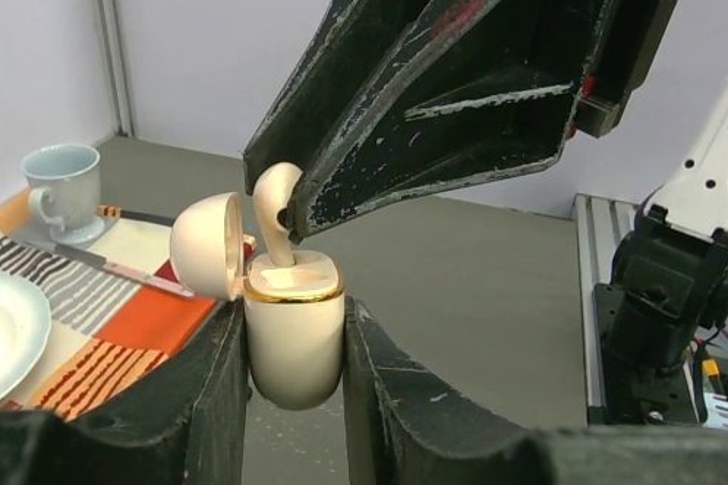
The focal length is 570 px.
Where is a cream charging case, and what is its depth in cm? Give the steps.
Position in the image: (295, 306)
Edges: (205, 199), (338, 385)
Apparent size = √((338 - 205)² + (385 - 199)²) = 229 px
Real size ≈ 5.0 cm
Depth = focal length × real size / apparent size = 570 × 5.0 / 229 = 12.4 cm
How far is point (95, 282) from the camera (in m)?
0.61
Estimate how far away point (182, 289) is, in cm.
59.7
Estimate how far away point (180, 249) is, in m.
0.12
